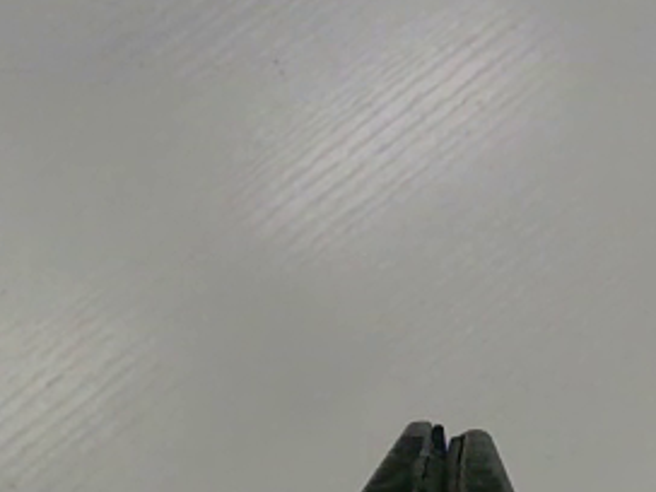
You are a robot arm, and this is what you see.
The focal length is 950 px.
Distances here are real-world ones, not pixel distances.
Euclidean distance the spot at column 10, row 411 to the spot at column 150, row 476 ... 2 inches
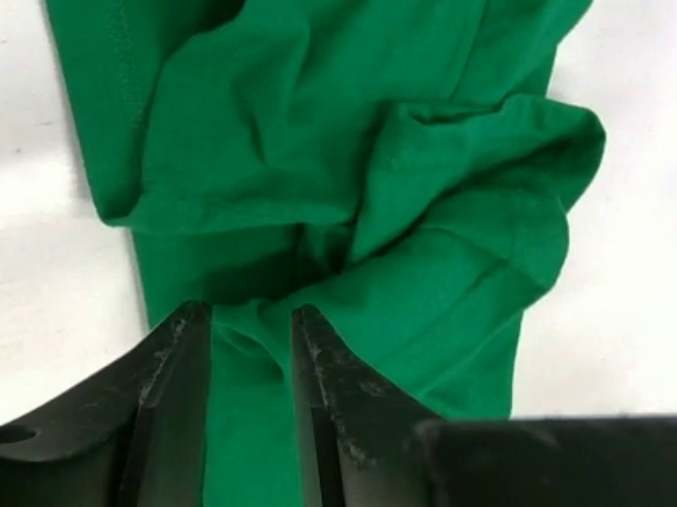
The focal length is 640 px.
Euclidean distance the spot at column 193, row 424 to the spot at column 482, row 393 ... 9 inches
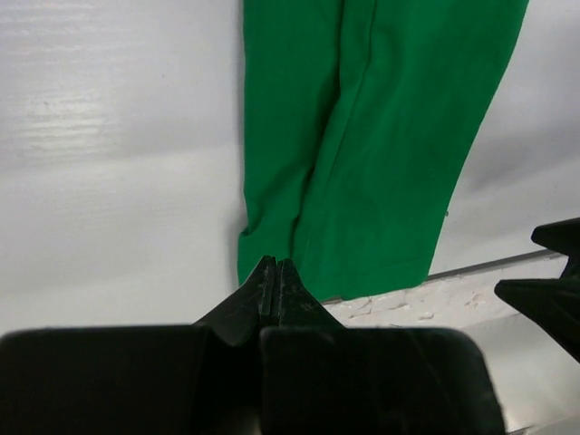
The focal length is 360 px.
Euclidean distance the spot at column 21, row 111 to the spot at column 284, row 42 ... 5 inches
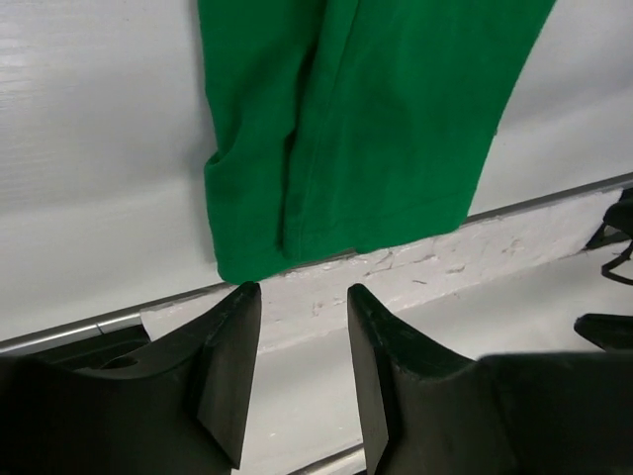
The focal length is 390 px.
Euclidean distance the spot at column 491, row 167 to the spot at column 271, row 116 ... 7 inches
